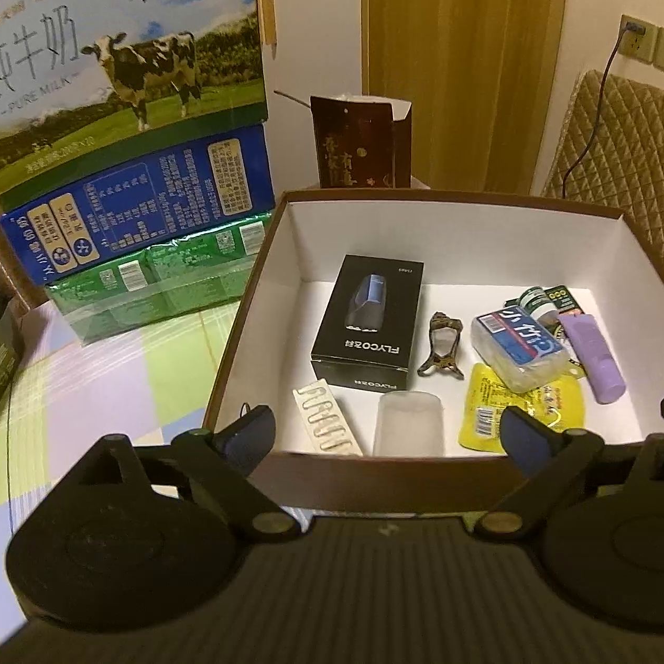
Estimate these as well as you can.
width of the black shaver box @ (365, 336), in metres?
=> 0.077 metres
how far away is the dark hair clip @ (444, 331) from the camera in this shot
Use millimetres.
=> 335 millimetres
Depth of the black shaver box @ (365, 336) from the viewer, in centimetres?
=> 31.5 centimetres
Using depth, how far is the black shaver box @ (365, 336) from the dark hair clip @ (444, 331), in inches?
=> 2.7 inches
